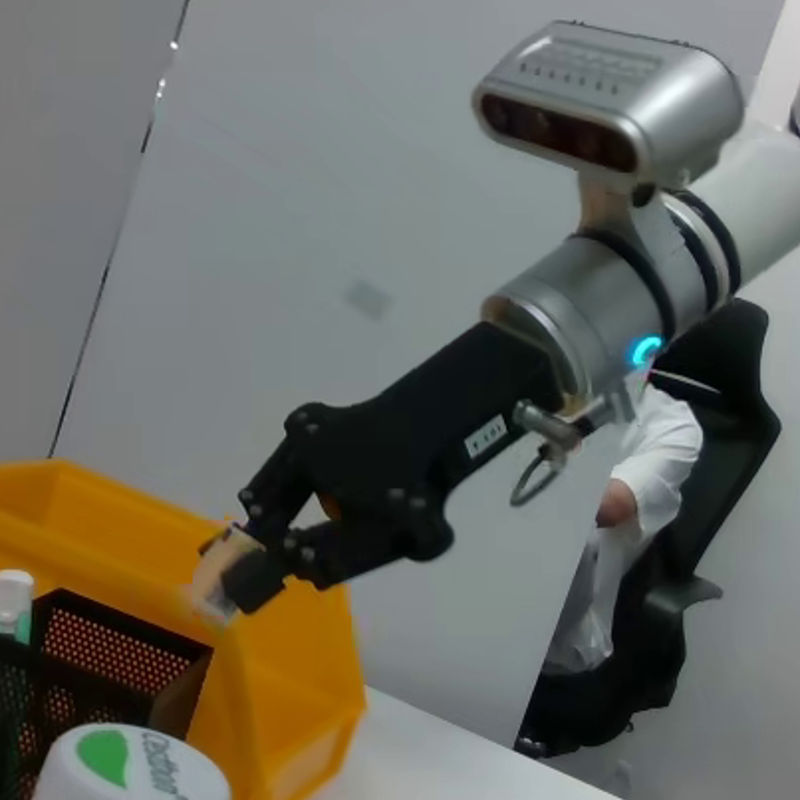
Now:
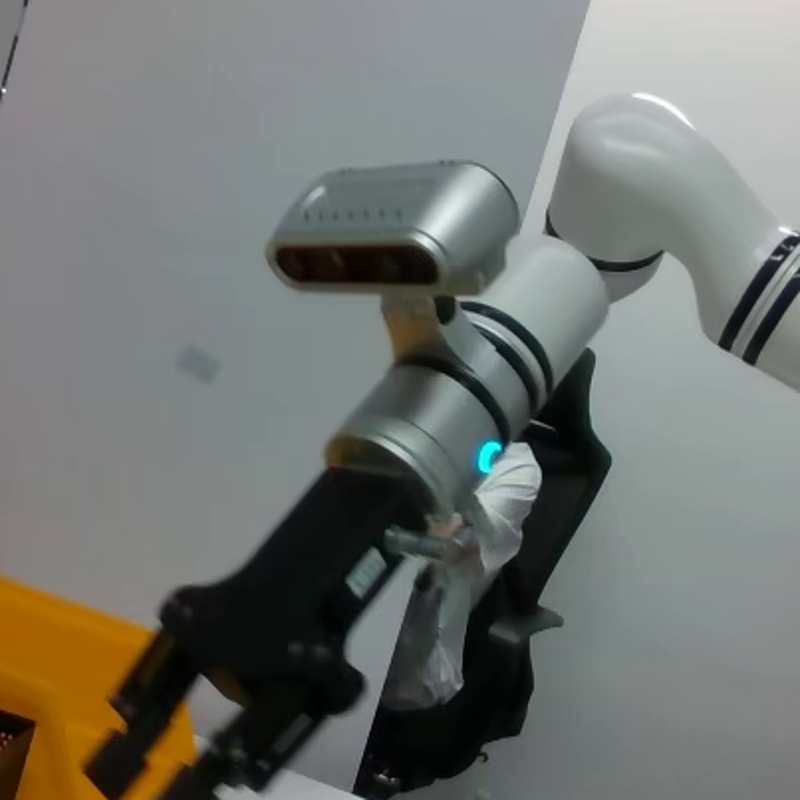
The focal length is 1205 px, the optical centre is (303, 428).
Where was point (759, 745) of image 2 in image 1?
out of view
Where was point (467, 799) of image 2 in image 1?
[609, 768]
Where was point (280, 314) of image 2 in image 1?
[458, 250]
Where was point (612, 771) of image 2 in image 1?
[764, 751]
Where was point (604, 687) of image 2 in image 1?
[760, 665]
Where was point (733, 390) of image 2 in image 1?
out of view
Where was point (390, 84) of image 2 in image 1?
[587, 5]
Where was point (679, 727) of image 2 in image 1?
out of view
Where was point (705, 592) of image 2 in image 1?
out of view
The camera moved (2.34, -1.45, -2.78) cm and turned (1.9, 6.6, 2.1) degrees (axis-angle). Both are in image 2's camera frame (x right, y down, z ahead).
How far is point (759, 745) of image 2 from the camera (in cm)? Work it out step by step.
Match in image 1: out of view, so can't triangulate
Depth ≈ 271.2 cm
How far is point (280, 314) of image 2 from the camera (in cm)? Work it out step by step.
Match in image 1: (458, 250)
Lens distortion: small
Without the rotation = (458, 250) rotated by (-1.9, -6.6, -2.1) degrees = (312, 289)
Shift in x = 312 − 280 = 32 px
Pixels from centre = 312 − 303 = 9 px
Depth = (focal length × move right − pixels from centre × move ahead) ÷ shift = (1205 × 2.34 − 9 × (-2.78)) ÷ 32 = (2819.7 − (-25.02)) ÷ 32 = 2844.72 ÷ 32 = 88.9 cm
